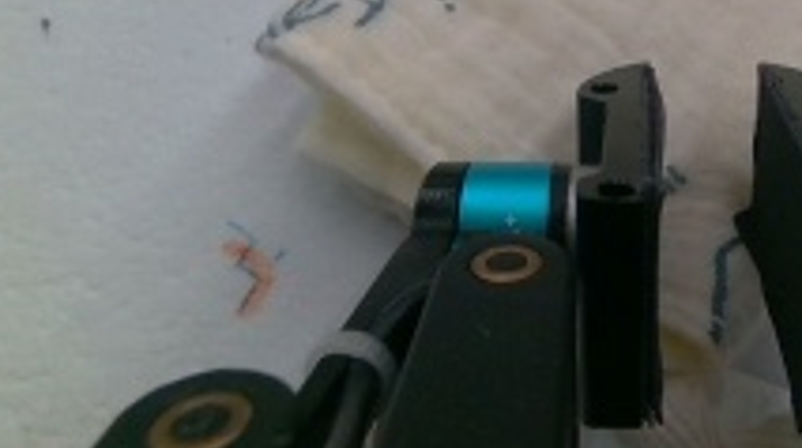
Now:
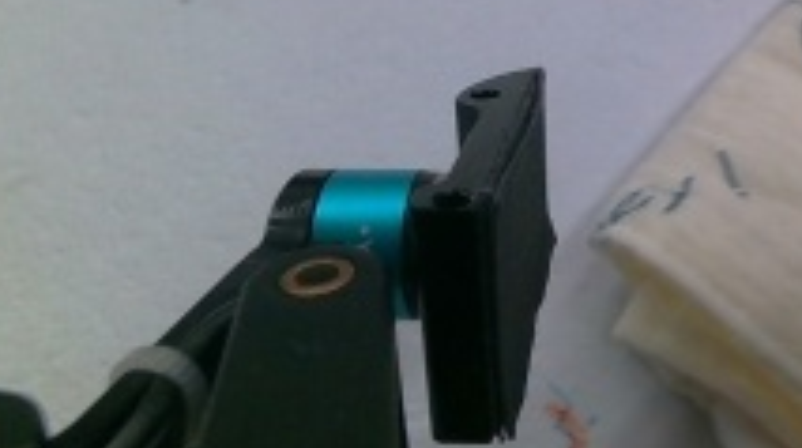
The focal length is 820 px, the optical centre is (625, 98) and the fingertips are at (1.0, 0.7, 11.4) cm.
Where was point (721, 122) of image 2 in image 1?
out of view
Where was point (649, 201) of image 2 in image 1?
[336, 8]
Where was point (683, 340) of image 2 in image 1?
[370, 159]
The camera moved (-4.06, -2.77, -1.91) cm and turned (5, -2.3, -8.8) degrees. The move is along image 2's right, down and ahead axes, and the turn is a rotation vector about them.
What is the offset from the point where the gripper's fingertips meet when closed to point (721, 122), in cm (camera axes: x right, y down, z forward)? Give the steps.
Match in image 1: out of view, so can't triangulate
Depth: about 15.2 cm
Right of the camera = (x - centre x) * depth / focal length = (721 - 625) * 15.2 / 820 = 1.8 cm
Down from the camera = (y - centre y) * depth / focal length = (122 - 98) * 15.2 / 820 = 0.4 cm
From the fingertips = (right, down, depth) - fingertips = (1.8, 0.4, 15.2) - (1.0, 0.7, 11.4) = (0.8, -0.3, 3.8) cm
If I closed now, would that point be between the fingertips? no
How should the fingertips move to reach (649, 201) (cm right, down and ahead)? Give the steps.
Match in image 1: (336, 8)
Lens distortion: small
Without the rotation = (336, 8) rotated by (-5, 2.3, 8.8) degrees = (386, 41)
Parallax in x = 386 - 649 = -263 px
Pixels from centre = 386 - 625 = -239 px
Depth = (focal length * move right - pixels from centre * move ahead) / parallax = (820 * (-4.06) - (-239) * (-1.91)) / (-263) = (-3329.2 - 456.49) / (-263) = -3785.69 / (-263) = 14.4 cm
Right of the camera = (x - centre x) * depth / focal length = (649 - 625) * 14.4 / 820 = 0.4 cm
Down from the camera = (y - centre y) * depth / focal length = (201 - 98) * 14.4 / 820 = 1.8 cm
From the fingertips = (right, down, depth) - fingertips = (0.4, 1.8, 14.4) - (1.0, 0.7, 11.4) = (-0.6, 1.1, 3.0) cm
If I closed now, would that point be between the fingertips? no
